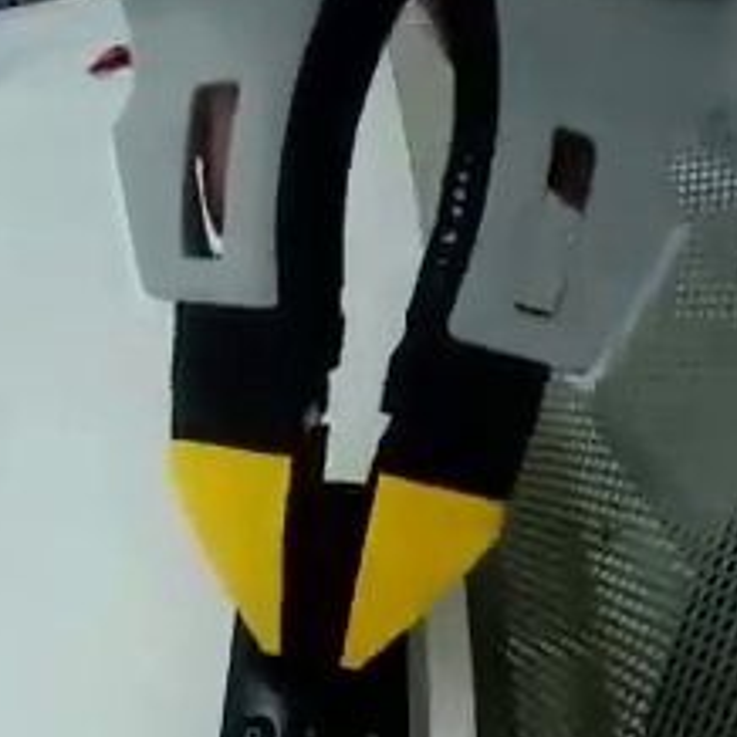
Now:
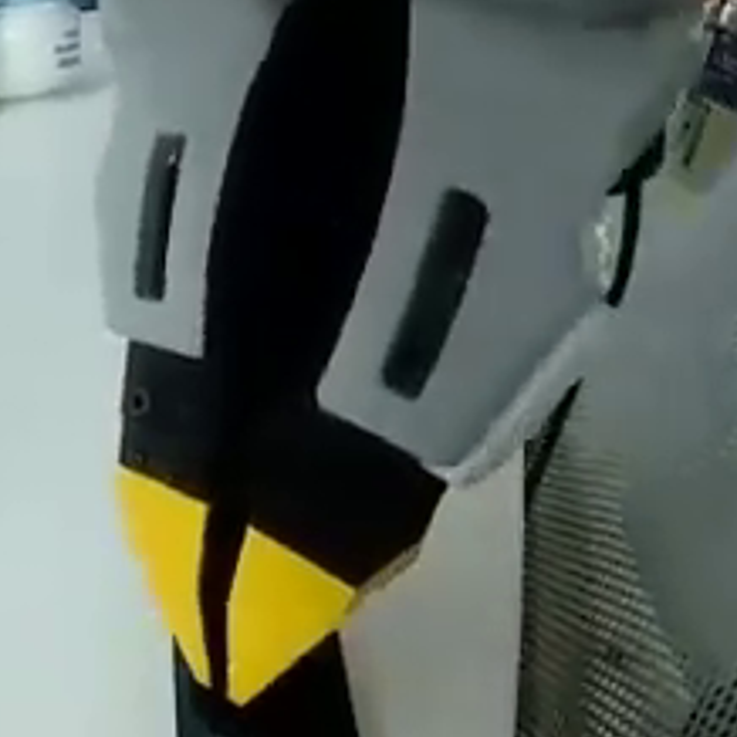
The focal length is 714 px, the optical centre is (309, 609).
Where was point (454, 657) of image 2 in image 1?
hidden
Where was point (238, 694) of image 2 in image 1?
moved
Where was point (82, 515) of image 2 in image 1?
[17, 502]
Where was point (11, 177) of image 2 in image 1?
out of view
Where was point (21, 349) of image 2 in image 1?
out of view
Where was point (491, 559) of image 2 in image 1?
hidden
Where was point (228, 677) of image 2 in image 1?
moved
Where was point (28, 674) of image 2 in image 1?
out of view
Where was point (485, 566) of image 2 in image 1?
hidden
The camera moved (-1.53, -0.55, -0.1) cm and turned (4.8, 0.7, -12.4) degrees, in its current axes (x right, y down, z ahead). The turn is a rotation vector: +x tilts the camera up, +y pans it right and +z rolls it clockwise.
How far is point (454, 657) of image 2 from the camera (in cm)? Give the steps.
Same point in image 1: hidden, so can't triangulate
Estimated depth ≈ 18.0 cm
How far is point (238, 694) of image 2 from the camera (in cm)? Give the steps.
Same point in image 1: it moved, so can't triangulate
Estimated depth ≈ 14.0 cm
